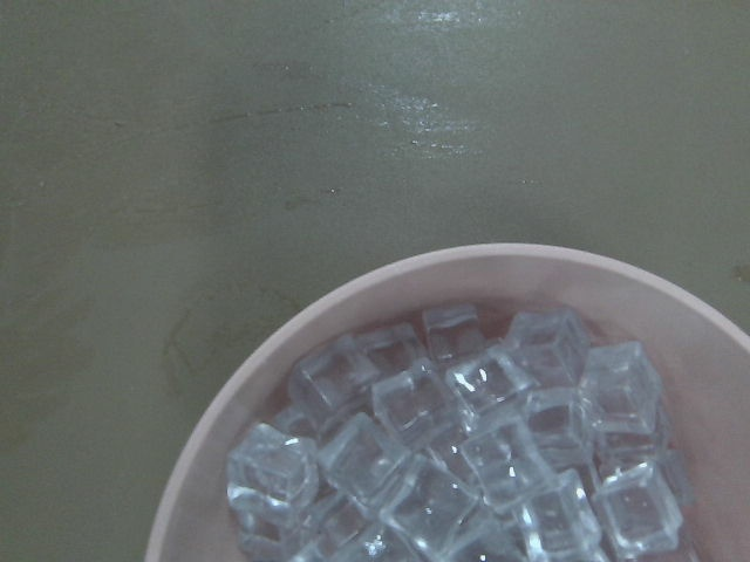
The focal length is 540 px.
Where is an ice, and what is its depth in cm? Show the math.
Location: (272, 468)
Edge pixels: (228, 460), (316, 490)
Size in the image = sqrt((316 - 228)^2 + (490 - 460)^2) = 93 px
Physical size ≈ 3.0 cm
Depth = focal length * physical size / size in the image = 540 * 3.0 / 93 = 17.4 cm
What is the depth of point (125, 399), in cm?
23.9
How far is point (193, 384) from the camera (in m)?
0.241
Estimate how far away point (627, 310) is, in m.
0.174
